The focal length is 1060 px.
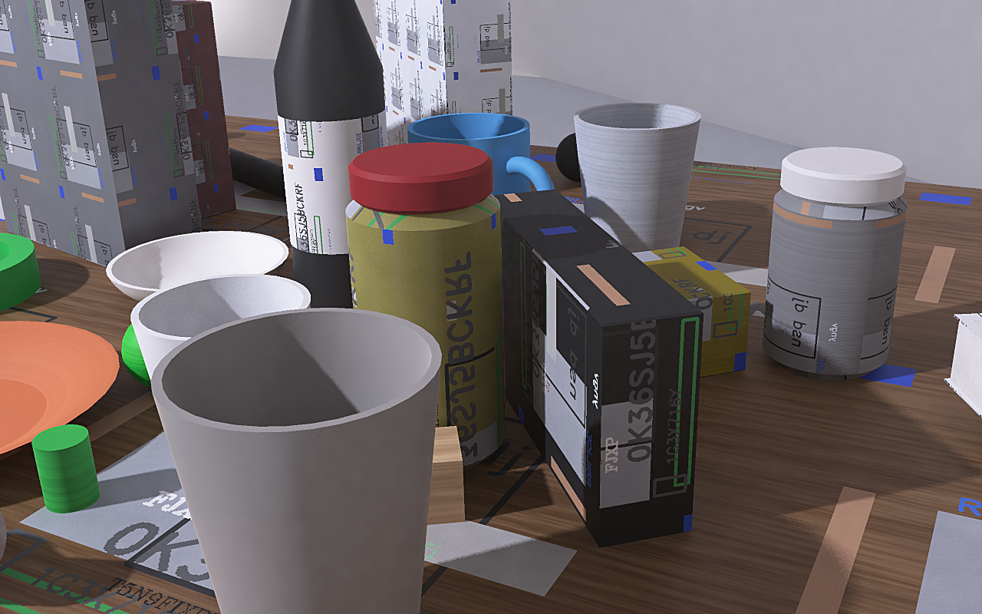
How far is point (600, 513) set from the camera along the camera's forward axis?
1.282ft

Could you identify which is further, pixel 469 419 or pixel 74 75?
pixel 74 75

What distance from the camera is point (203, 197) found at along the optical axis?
0.790 m

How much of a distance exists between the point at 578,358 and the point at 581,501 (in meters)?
0.060

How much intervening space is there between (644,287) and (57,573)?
242mm

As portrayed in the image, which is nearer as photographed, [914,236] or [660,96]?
[914,236]

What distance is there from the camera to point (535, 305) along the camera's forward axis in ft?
1.444

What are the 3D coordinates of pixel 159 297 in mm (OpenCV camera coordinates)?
(-137, -4, 438)

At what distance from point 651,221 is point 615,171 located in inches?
1.50

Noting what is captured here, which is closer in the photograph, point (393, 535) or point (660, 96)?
point (393, 535)

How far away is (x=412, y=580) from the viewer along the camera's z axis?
12.72 inches

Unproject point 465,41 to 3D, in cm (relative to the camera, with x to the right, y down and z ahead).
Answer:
(-1.9, -19.2, 76.4)

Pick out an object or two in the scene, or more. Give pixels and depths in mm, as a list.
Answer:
- box [600, 368]: 370 mm
- bowl [194, 260]: 680 mm

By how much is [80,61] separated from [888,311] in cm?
48.4

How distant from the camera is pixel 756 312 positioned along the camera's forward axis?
1.977ft

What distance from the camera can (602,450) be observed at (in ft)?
1.249

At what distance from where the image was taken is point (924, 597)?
0.366 m

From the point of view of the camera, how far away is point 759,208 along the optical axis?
2.577 ft
